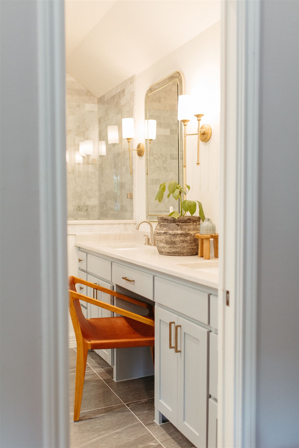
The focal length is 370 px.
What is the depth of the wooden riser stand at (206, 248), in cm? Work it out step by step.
Edge pixels: (206, 234), (206, 259)
Physical size ~ 14.6 cm
Size in pixels = 259 - 234 = 25 px
Depth = focal length * physical size / size in pixels = 370 * 14.6 / 25 = 216.1 cm
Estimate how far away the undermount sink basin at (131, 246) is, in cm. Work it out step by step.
Edge pixels: (108, 246), (154, 246)
Physical size ~ 38.1 cm
Size in pixels = 154 - 108 = 46 px
Depth = focal length * physical size / size in pixels = 370 * 38.1 / 46 = 306.5 cm
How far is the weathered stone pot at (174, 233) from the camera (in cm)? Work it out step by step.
Edge pixels: (153, 232), (198, 232)
Physical size ~ 27.6 cm
Size in pixels = 198 - 153 = 45 px
Depth = focal length * physical size / size in pixels = 370 * 27.6 / 45 = 226.9 cm
